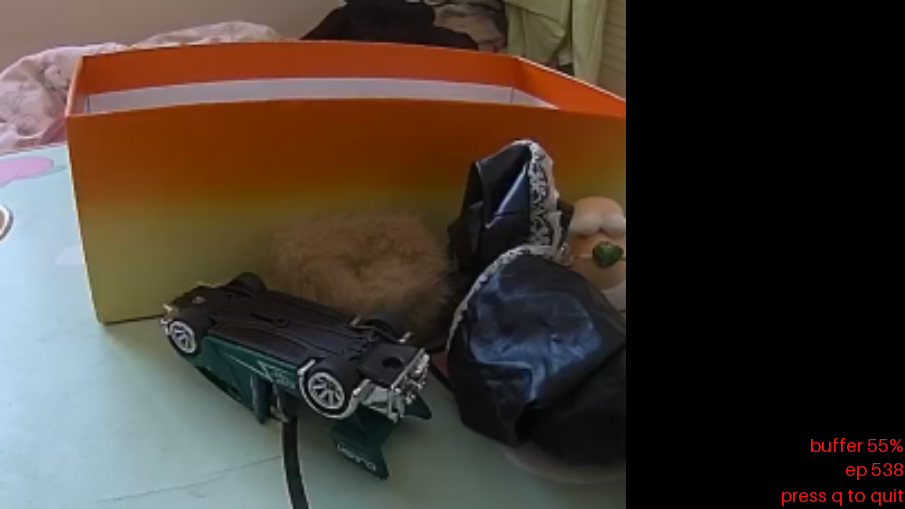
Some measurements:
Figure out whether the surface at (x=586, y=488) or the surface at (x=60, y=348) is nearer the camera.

The surface at (x=586, y=488)

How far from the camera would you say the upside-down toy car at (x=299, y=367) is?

5.0 inches

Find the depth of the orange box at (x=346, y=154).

6.8 inches

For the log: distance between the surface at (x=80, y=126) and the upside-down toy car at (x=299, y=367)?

3.3 inches

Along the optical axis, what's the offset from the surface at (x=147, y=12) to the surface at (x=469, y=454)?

-45.4 inches

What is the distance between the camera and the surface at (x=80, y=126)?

5.6 inches

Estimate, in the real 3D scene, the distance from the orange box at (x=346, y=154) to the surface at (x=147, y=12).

51.8 inches

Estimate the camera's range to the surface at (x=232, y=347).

5.5 inches

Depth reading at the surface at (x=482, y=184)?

6.0 inches

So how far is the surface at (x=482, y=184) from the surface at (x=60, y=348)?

5.3 inches

